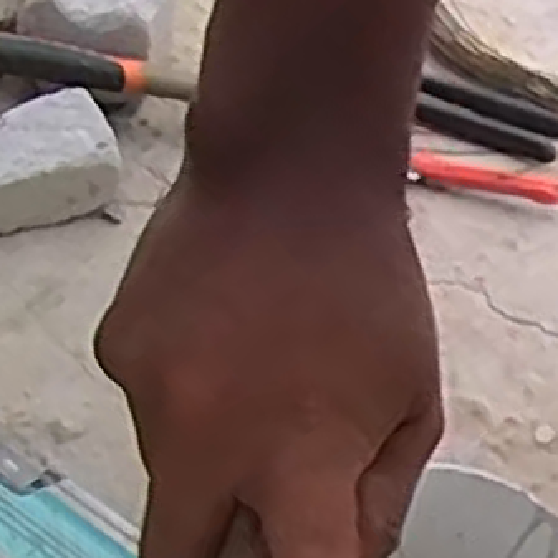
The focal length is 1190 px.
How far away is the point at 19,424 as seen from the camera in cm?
60.2

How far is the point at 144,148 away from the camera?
2.593 ft

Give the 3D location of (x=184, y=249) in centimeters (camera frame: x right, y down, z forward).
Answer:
(-2.7, -0.9, 33.9)

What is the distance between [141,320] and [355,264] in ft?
0.206

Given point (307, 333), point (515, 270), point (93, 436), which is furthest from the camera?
point (515, 270)

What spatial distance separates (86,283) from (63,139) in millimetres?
91

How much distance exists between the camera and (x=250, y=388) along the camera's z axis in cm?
30.8

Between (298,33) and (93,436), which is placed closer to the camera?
(298,33)

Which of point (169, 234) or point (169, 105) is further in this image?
point (169, 105)

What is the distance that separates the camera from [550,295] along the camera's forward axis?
703 mm

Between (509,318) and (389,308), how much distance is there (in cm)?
37.3

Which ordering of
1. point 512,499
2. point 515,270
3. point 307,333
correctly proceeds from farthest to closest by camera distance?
point 515,270
point 512,499
point 307,333

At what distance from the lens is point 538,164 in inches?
31.06

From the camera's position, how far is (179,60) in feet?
2.944

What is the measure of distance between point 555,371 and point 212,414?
387 millimetres

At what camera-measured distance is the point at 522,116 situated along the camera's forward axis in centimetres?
80.6

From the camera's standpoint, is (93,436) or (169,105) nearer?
(93,436)

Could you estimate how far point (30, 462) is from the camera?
23.15 inches

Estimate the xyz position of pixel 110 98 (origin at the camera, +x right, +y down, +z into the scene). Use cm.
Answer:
(-11.5, -12.3, 80.1)

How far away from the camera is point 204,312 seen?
324mm

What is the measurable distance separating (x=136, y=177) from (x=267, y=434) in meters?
0.473

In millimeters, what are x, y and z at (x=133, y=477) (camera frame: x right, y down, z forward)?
(-71, 97, 580)
